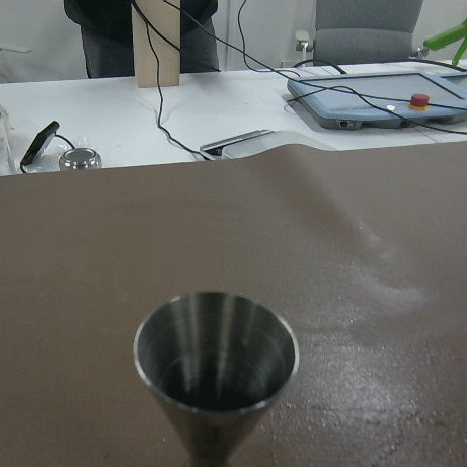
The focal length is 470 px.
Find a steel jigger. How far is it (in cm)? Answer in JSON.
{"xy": [215, 357], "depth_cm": 16.4}
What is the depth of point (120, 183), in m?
0.457
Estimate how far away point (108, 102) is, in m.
0.961
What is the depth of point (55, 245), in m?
0.374
